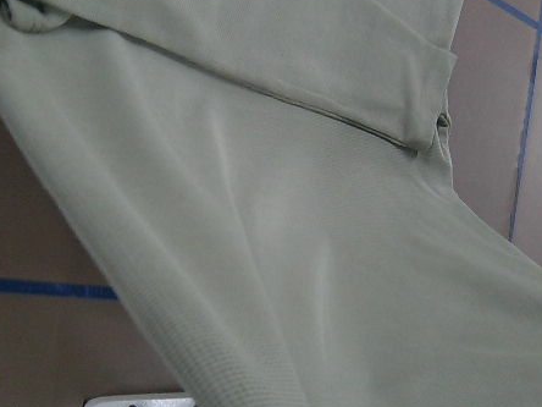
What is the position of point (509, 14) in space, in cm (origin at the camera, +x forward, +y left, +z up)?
(70.4, -29.6, 23.5)

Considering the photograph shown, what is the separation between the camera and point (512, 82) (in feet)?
2.322

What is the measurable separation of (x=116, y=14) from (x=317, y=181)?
206 millimetres

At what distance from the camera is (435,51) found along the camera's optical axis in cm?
60.0

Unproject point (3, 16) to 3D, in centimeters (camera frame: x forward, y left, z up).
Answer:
(36.2, 16.7, 11.7)

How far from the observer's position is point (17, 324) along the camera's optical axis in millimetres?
405

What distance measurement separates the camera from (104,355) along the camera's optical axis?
1.434 feet

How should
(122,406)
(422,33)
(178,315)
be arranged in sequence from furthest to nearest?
(422,33) → (122,406) → (178,315)

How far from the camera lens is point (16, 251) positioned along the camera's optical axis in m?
0.405

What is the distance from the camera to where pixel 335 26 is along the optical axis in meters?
0.515

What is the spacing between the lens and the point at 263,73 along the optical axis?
0.463 metres

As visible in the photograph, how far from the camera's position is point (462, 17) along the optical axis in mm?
654

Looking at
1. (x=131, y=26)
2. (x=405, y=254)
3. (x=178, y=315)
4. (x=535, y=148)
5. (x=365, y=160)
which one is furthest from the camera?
(x=535, y=148)

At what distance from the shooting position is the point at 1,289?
40.0 cm

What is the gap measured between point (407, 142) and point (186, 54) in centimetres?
25.4

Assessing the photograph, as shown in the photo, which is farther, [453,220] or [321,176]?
[453,220]

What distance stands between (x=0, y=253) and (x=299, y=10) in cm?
30.6

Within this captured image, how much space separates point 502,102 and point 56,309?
1.841 ft

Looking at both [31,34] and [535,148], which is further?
[535,148]

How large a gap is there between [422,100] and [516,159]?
0.685 ft

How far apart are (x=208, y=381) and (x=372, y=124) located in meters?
0.393

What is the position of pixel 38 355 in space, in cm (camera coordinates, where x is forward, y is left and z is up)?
(41.2, 16.8, -11.0)
